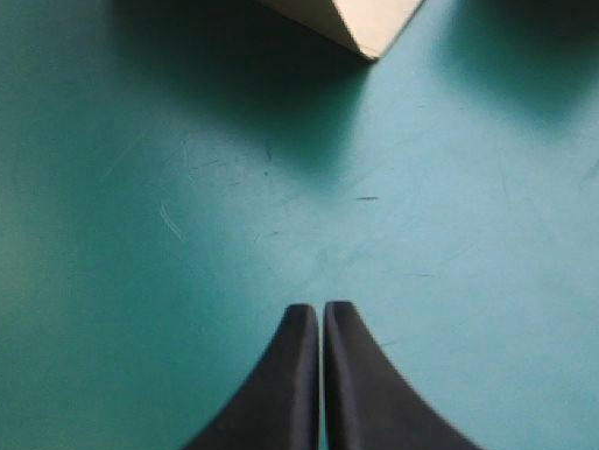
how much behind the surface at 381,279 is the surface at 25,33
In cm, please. 6.0 centimeters
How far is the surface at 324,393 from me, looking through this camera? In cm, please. 10.7 centimeters
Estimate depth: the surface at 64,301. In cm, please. 24.1 centimeters
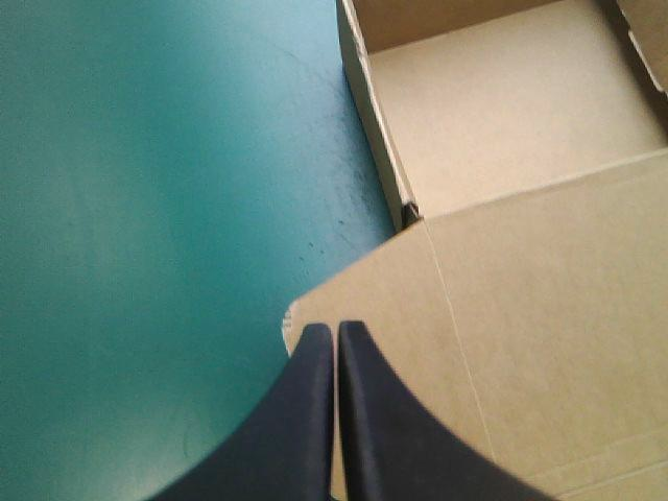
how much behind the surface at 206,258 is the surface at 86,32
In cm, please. 7.3 centimeters
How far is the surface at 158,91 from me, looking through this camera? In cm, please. 45.4 centimeters
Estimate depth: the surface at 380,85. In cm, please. 43.4 centimeters
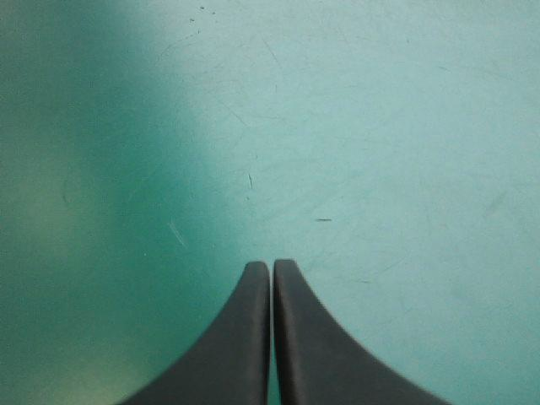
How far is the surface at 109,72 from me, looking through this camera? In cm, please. 29.2 centimeters
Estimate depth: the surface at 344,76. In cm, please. 27.9 centimeters
